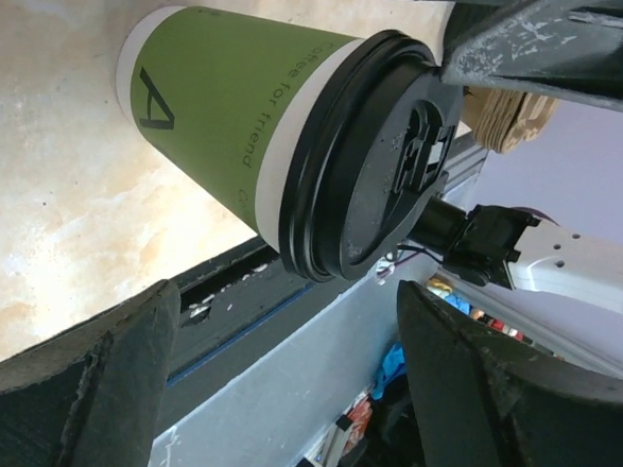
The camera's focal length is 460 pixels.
- how far away is the spot at (351, 308) from the camera in this shot
[centimeters] Number only.
= 60.1
- Which has the larger distance to the camera, the spot at (23, 267) or the spot at (203, 286)?
= spot at (203, 286)
- At what distance from the camera does the spot at (138, 361) appear, in centimeters? Number only.
= 10.7
- Quick check: how far is the spot at (360, 49) from the spot at (351, 308), in centimeters? Number only.
= 49.5
- What's the range from the camera to the spot at (525, 39), in centimeters? Number only.
= 13.1
- Quick one: depth of the spot at (360, 49), in centimeters? Number only.
= 13.1
